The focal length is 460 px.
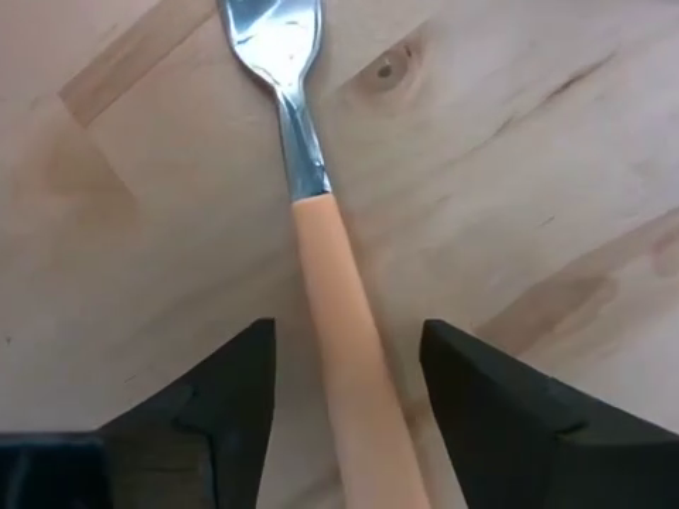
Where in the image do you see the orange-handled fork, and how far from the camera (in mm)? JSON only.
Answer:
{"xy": [320, 242], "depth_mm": 106}

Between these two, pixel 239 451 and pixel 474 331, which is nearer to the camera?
pixel 239 451

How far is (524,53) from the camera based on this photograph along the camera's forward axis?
0.342 feet

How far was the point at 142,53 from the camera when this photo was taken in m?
0.107

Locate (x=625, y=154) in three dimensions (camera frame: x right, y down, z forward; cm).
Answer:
(6.3, -2.2, 10.5)

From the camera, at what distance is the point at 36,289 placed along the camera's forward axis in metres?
0.113

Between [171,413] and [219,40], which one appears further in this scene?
[219,40]

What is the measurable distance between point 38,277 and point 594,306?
0.447ft

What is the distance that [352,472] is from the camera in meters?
0.105

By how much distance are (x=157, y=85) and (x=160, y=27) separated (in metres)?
0.014

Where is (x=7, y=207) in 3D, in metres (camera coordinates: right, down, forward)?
(-0.085, -0.012, 0.112)

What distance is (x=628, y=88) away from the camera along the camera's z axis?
0.104 meters

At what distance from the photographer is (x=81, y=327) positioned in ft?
0.372

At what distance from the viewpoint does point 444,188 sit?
107 millimetres

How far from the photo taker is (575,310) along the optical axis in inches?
4.26

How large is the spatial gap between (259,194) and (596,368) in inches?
3.48

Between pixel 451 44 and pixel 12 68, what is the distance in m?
0.107

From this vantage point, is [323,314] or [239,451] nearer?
[239,451]
